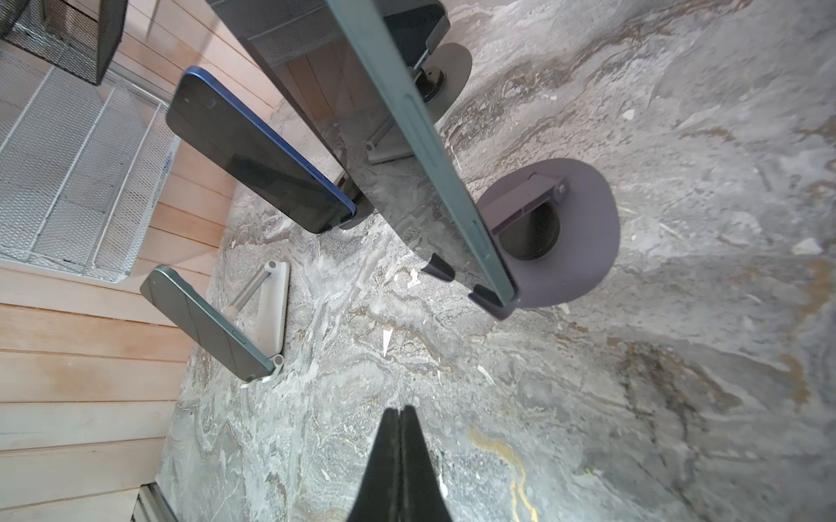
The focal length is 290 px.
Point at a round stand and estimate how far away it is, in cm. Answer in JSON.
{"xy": [547, 209], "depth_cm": 16.4}
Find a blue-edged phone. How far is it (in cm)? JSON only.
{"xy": [210, 118], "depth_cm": 20.7}
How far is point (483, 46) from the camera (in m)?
0.241
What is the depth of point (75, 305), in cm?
53.9
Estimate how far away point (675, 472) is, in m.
0.107
